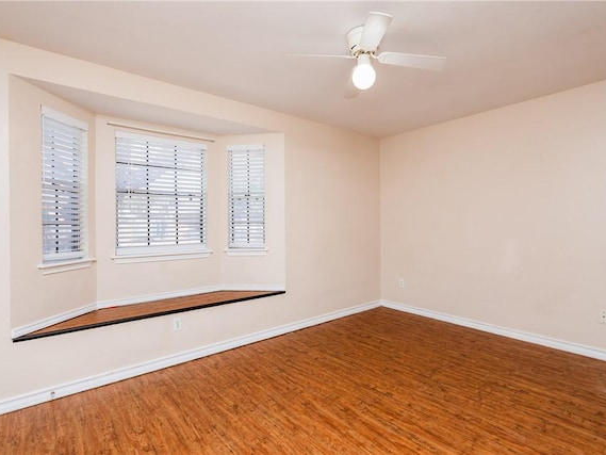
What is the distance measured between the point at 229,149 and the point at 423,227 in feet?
9.50

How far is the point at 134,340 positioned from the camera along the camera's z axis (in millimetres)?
2840

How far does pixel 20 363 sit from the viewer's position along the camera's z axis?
2308 mm

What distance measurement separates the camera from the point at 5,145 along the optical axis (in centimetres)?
225

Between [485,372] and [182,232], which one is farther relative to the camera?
[182,232]

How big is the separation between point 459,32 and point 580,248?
8.26ft

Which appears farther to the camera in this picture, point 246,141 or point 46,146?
point 246,141

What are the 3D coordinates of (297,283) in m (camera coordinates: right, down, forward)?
(-0.07, 0.72, 4.01)

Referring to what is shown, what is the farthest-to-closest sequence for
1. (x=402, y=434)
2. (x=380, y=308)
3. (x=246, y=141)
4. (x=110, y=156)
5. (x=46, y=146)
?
(x=380, y=308) → (x=246, y=141) → (x=110, y=156) → (x=46, y=146) → (x=402, y=434)

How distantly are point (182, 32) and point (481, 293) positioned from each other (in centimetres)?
414

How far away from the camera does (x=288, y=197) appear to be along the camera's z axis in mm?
3897

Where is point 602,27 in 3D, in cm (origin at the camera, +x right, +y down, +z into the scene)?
(207, -138, 218)

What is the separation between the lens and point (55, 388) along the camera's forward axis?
8.03 ft

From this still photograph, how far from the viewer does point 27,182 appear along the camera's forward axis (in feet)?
7.94

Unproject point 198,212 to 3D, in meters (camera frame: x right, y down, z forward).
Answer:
(-1.29, -0.19, 3.88)

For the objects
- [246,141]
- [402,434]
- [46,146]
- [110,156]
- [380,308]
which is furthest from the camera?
[380,308]

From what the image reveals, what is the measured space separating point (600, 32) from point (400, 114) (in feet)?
6.17

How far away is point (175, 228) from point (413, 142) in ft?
11.5

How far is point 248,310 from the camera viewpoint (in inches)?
141

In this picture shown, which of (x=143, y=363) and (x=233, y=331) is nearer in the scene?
(x=143, y=363)

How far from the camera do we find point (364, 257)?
4826 mm

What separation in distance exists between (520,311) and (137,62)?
15.1ft

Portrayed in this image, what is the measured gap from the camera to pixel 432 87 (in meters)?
3.11
